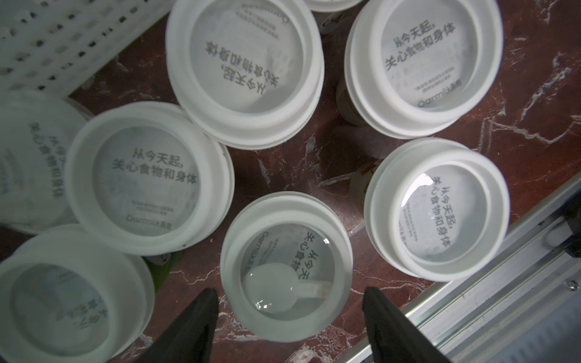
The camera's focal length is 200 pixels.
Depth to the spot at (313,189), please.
approx. 6.9 in

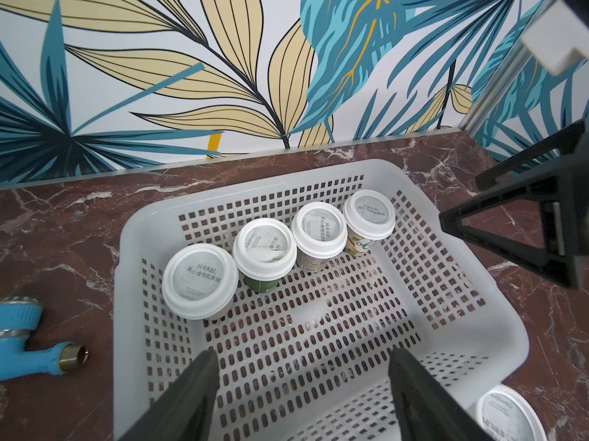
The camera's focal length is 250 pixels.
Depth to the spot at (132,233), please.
approx. 9.6 in

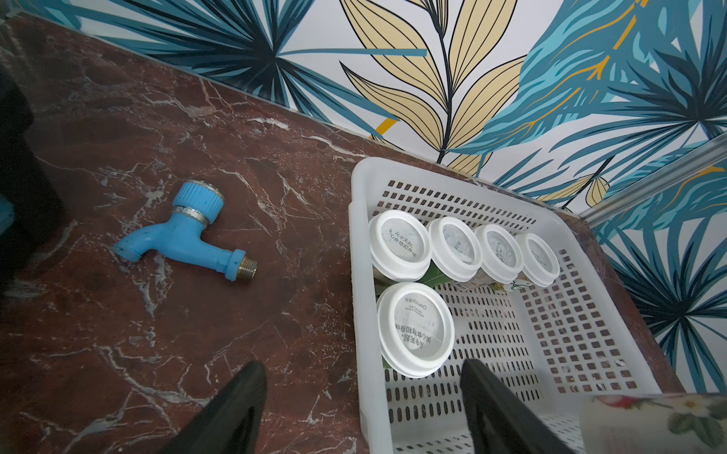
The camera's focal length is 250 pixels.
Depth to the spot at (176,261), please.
approx. 8.9 in

